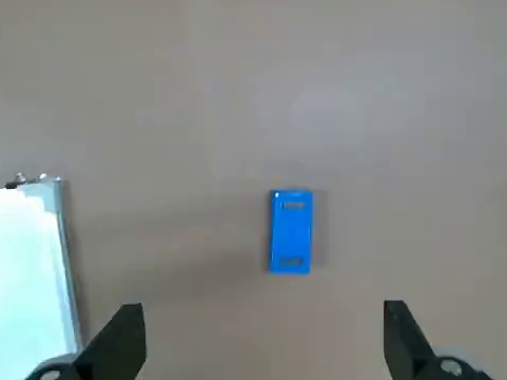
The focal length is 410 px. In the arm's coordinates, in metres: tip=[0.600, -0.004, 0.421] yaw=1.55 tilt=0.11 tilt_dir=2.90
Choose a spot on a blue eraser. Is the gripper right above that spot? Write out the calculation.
Blue eraser: pixel (292, 204)
Going straight down, the gripper lands at: (278, 199)
Gap right in the picture ≈ 0.018 m
Gap up in the picture ≈ -0.007 m
Picture right, in the arm's axes = (cos(yaw), sin(yaw)) = (cos(1.55), sin(1.55)) = (0.021, 1.000)
Picture up, in the arm's axes = (-sin(yaw), cos(yaw)) = (-1.000, 0.021)
Move = gap right * picture right + gap up * picture up = 0.018 * (0.021, 1.000) + (-0.007) * (-1.000, 0.021) = (0.007, 0.018) m
Target = tip + move = (0.600, -0.004) + (0.007, 0.018) = (0.607, 0.014) m
Distance to move = sqrt(0.007^2 + 0.018^2) = 0.019 m
Lined up (within 0.02 m)? 0.019 < 0.02, so yes
